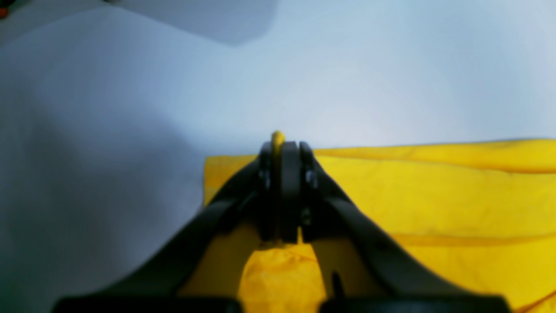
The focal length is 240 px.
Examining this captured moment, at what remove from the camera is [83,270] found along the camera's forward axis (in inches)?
8.65

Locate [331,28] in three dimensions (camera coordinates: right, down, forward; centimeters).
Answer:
(5.2, -13.9, 25.0)

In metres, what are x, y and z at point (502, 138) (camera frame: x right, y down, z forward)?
(0.205, -0.019, 0.218)

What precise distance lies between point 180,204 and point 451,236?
9.61 inches

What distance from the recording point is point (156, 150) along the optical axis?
23.8cm

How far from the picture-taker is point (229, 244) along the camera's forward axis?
0.074 metres

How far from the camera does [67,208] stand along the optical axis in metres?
0.233

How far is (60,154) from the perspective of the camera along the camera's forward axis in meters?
0.244

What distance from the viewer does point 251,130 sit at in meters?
0.235

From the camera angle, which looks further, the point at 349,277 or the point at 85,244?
the point at 85,244

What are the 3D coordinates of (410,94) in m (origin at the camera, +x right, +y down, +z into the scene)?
(0.126, -0.064, 0.231)

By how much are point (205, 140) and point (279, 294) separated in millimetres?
159

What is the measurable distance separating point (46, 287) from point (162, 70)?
240 millimetres

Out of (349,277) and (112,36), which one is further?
(112,36)

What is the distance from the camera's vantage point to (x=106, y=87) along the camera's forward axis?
25.6cm

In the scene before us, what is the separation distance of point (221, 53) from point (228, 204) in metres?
0.223

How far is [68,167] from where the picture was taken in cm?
24.1

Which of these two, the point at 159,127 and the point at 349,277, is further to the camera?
the point at 159,127

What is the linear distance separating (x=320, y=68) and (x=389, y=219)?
15.9 cm

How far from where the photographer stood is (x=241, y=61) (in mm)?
250

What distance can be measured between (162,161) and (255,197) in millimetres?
185
